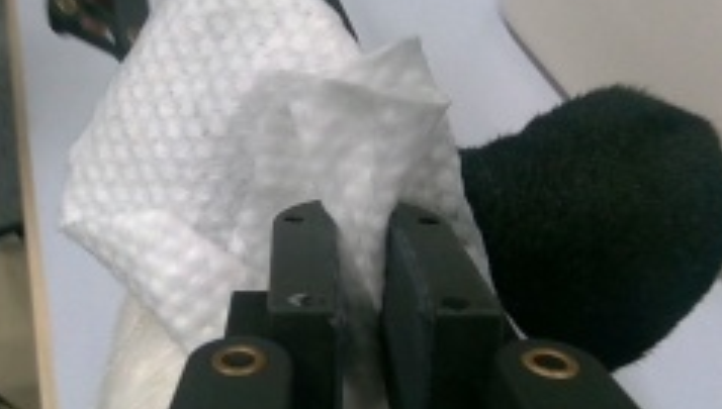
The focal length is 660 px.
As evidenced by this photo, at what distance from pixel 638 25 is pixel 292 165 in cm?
23.8

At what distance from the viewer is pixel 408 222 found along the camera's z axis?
3.80 inches

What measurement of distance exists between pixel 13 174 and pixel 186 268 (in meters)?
1.224

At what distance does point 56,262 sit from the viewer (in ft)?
1.054

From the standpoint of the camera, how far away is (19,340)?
0.385 meters

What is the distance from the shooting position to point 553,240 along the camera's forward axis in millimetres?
138

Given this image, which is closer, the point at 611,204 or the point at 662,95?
the point at 611,204

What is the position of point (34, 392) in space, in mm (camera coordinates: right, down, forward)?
(-202, 117, 388)

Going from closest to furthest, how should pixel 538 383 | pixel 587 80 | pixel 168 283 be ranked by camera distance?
pixel 538 383 → pixel 168 283 → pixel 587 80

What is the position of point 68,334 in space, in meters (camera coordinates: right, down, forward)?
(-0.140, 0.062, 0.301)

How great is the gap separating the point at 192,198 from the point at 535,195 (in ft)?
0.226

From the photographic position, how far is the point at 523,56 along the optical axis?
1.290 feet

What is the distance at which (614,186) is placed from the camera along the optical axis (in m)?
0.143

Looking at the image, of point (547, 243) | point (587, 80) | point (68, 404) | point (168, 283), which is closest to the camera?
point (168, 283)

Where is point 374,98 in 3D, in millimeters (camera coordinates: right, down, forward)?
(2, -16, 99)

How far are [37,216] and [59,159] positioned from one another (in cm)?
3.7

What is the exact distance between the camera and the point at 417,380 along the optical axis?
78 mm

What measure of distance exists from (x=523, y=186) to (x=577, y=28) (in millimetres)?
222

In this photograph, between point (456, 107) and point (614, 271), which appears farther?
point (456, 107)

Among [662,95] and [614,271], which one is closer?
[614,271]

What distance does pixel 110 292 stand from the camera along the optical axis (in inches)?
12.29

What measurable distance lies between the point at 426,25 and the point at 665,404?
0.243 meters

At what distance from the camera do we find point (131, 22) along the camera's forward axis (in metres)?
0.191
